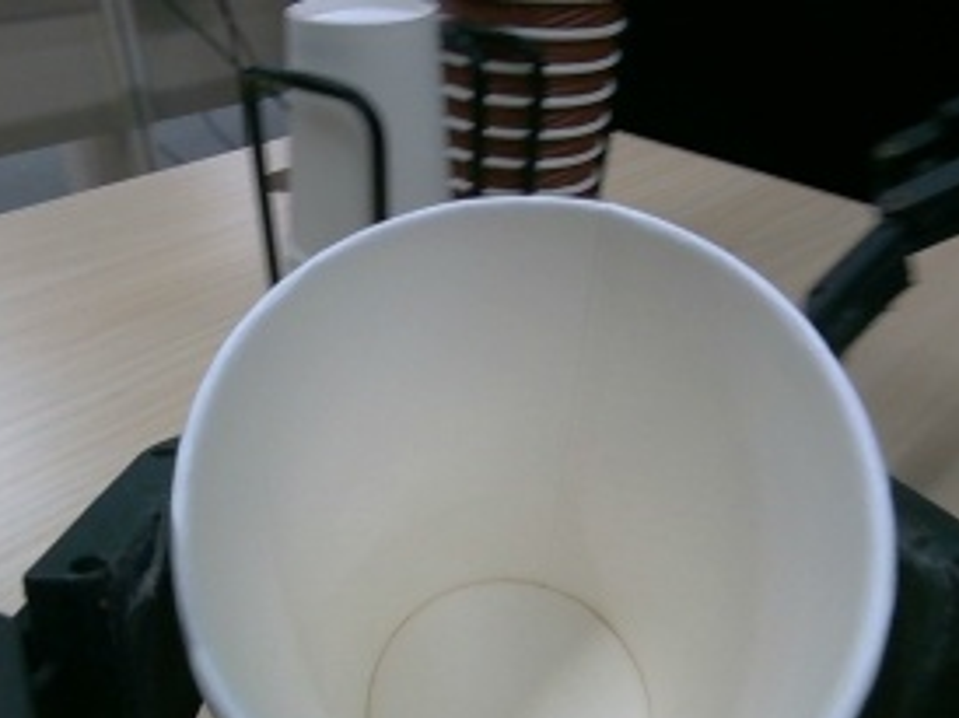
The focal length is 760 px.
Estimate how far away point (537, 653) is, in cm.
14.0
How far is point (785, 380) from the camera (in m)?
0.08
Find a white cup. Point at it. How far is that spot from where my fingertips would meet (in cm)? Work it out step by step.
Where the fingertips would meet: pixel (492, 471), depth ≈ 11.4 cm
White cup: pixel (533, 520), depth ≈ 13.8 cm
Ahead = object depth − fingertip depth = 13.8 − 11.4 = 2.4 cm
Right of the fingertips ≈ 1.0 cm
Down from the fingertips ≈ 1.0 cm
Straight-line distance = √(ahead² + right² + down²) = √(2.4² + 1.0² + 1.0²) = 2.8 cm
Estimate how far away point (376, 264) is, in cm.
8.9
